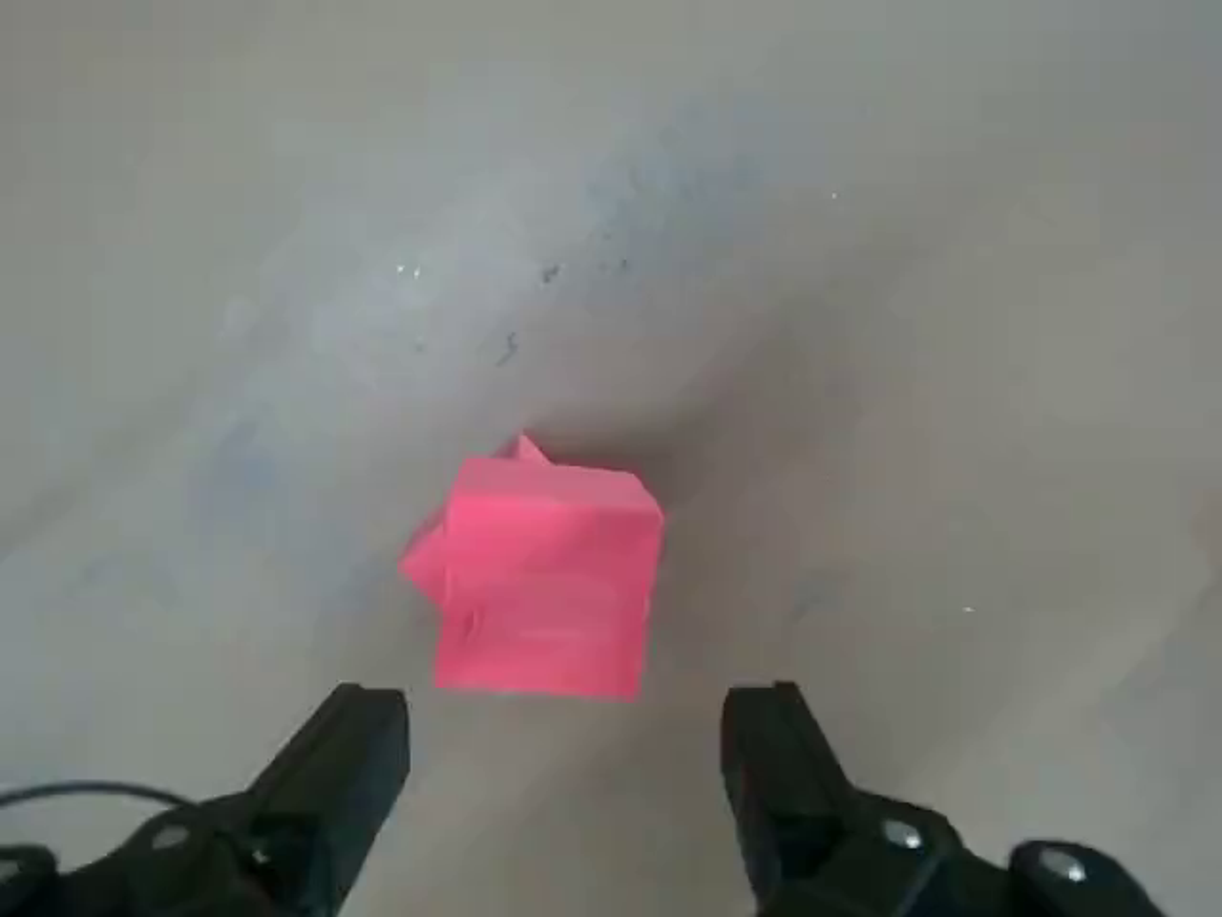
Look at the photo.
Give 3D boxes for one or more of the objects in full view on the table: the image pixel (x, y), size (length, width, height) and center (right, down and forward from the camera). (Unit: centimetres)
1. pink paper box: [541, 574], [7.9, 6.1, 12.0], [-3.3, 2.9, 27.2] cm

